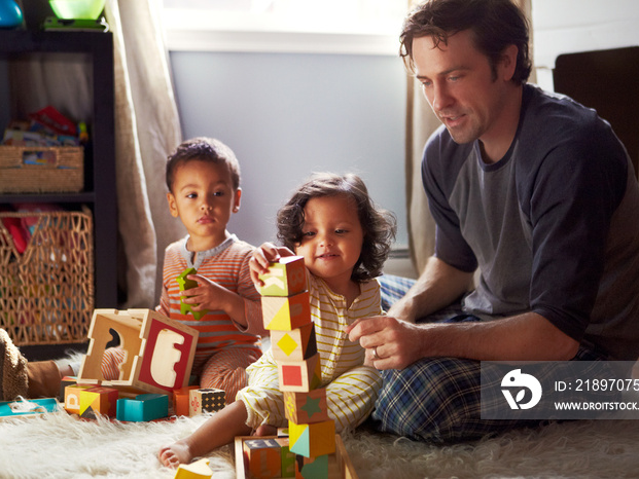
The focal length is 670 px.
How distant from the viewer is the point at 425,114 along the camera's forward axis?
2.37 metres

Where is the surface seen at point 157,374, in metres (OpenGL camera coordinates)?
(-0.36, -0.30, -1.47)

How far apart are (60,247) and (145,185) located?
0.35 meters

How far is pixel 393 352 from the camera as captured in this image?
1174 millimetres

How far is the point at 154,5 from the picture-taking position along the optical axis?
2.19 m

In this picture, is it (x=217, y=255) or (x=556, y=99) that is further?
(x=217, y=255)

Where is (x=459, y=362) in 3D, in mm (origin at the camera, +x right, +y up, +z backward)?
(253, -222, -1204)

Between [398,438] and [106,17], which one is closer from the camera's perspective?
[398,438]

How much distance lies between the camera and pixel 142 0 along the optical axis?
84.4 inches

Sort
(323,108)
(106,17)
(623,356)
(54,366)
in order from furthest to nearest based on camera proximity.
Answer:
(323,108) > (106,17) > (54,366) > (623,356)

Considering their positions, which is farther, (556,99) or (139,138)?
(139,138)

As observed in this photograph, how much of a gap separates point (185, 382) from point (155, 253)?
29.7 inches

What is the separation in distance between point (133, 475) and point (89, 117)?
1.49m

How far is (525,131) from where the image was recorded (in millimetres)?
1315

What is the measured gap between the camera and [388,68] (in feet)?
8.11

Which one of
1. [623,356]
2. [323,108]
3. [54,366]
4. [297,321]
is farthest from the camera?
[323,108]

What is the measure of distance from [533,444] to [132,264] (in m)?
1.40

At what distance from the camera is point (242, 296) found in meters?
1.62

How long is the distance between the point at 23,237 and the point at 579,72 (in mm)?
1762

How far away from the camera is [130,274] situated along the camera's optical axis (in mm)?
2151

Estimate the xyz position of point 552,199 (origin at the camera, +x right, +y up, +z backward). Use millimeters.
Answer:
(419, 71, -1201)

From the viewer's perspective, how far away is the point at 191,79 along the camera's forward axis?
2.33m

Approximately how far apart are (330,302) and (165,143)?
1.13 metres
